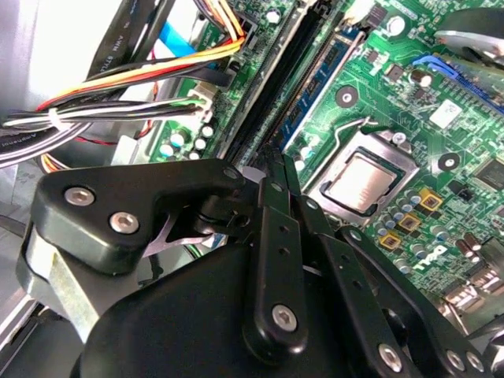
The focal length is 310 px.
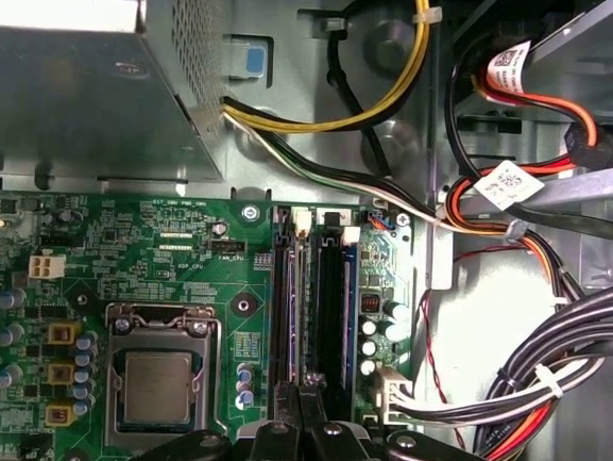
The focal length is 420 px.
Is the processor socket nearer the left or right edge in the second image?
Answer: left
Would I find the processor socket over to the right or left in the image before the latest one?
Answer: right
